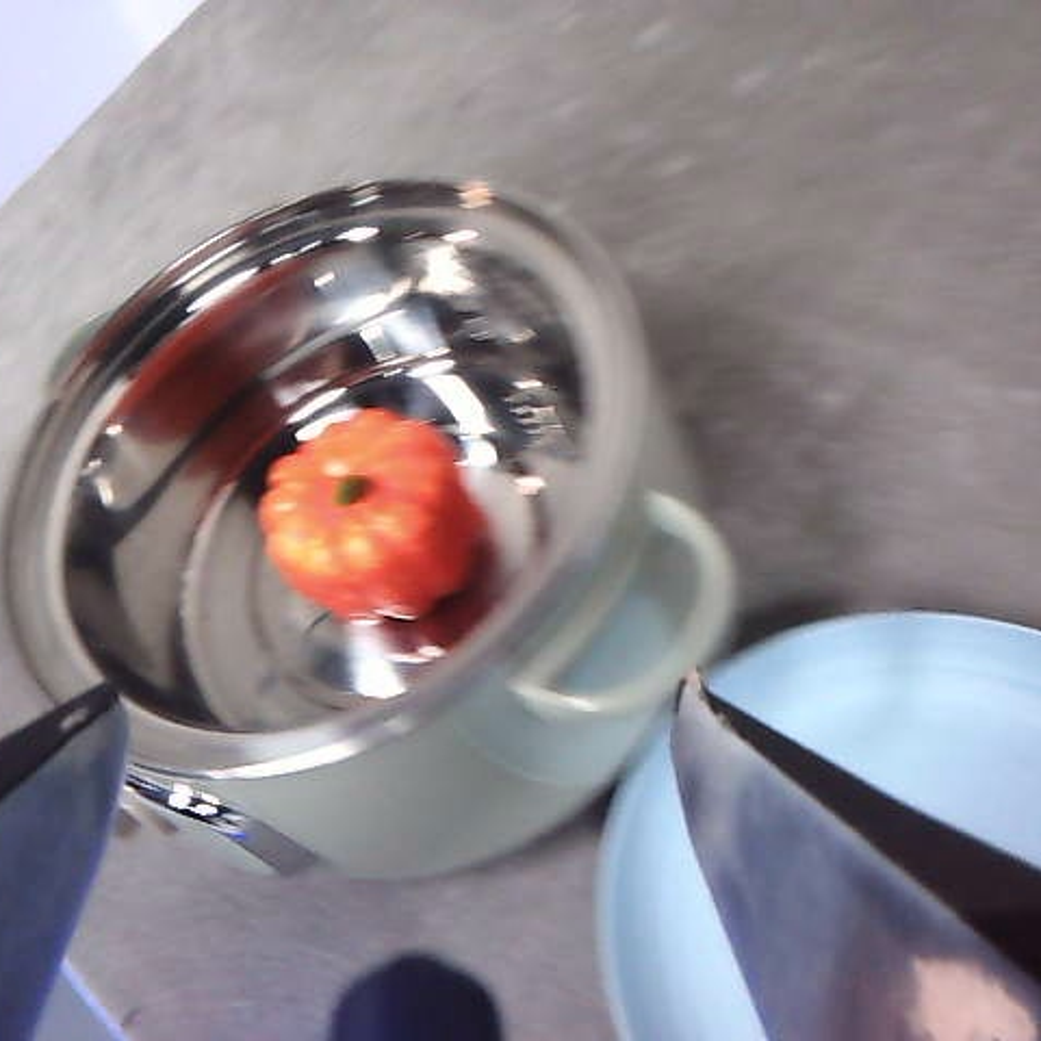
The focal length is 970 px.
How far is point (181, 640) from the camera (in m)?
0.395
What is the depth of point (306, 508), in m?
0.348
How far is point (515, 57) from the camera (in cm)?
62.0
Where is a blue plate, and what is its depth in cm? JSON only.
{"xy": [950, 710], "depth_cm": 32.9}
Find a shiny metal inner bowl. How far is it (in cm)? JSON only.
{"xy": [430, 302], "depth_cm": 38.4}
